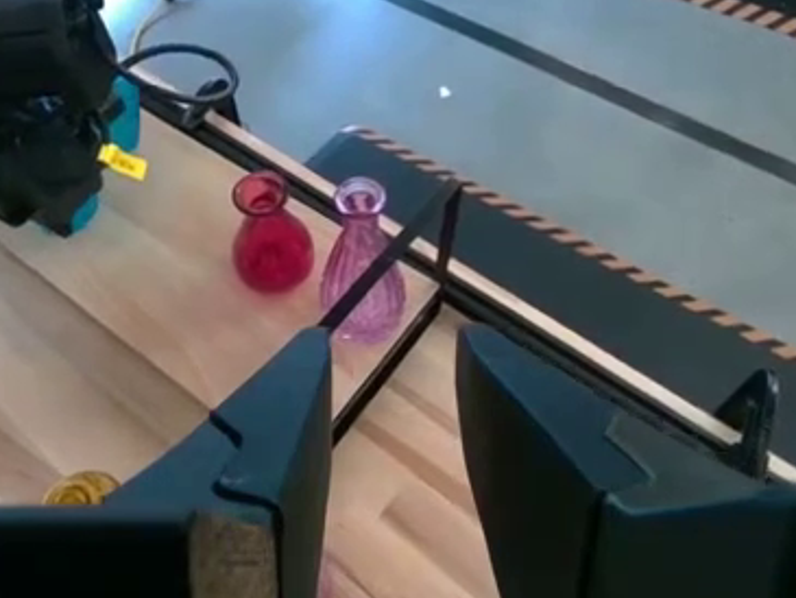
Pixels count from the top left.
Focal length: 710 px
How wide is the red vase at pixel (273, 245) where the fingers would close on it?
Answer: Around 5.6 cm.
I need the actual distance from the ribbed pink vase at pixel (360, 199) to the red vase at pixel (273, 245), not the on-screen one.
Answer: Around 11.6 cm.
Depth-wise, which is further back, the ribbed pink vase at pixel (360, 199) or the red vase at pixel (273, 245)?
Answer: The red vase.
